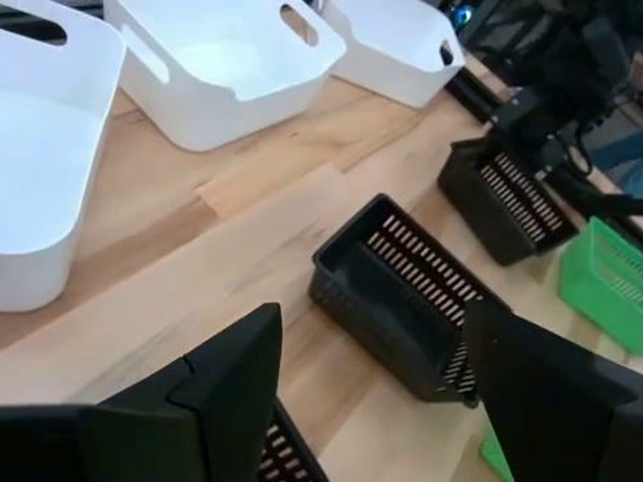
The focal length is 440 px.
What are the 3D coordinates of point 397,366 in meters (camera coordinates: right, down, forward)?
(0.059, 0.098, 0.336)

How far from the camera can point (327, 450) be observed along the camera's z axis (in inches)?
11.51

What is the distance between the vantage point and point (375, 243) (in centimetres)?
39.9

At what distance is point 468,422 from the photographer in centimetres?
35.4

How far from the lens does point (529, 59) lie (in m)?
0.487

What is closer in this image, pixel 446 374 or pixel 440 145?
pixel 446 374

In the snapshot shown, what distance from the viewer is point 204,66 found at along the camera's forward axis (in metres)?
0.448

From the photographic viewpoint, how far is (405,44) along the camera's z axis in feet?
2.146

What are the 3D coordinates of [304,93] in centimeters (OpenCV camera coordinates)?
(-1.6, -14.4, 42.5)

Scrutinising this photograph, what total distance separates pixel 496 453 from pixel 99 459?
364mm

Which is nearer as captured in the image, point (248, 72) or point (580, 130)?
point (248, 72)

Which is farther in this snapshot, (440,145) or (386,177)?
(440,145)

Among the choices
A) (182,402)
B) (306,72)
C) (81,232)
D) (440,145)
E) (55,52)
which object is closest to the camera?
(182,402)

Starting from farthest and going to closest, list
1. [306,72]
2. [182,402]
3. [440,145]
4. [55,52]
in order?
[440,145]
[306,72]
[55,52]
[182,402]

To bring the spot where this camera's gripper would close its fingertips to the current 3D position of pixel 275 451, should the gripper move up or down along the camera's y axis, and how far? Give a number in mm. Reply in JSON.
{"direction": "down", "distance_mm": 102}

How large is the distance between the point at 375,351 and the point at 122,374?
0.594ft

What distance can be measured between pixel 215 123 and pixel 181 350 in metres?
0.184

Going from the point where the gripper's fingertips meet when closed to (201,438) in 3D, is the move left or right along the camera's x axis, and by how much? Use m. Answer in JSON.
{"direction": "left", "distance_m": 0.029}

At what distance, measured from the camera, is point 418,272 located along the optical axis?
15.47 inches

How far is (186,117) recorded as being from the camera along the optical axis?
0.361 metres

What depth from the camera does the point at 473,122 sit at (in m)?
0.668

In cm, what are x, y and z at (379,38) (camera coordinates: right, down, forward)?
(8.6, -29.9, 63.9)

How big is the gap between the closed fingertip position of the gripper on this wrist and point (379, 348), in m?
0.239

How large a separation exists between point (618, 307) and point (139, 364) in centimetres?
50.0

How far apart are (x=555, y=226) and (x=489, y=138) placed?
138mm

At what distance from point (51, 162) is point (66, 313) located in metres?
0.122

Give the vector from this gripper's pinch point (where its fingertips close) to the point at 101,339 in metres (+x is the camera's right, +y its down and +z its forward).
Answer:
(-0.149, 0.041, 0.161)
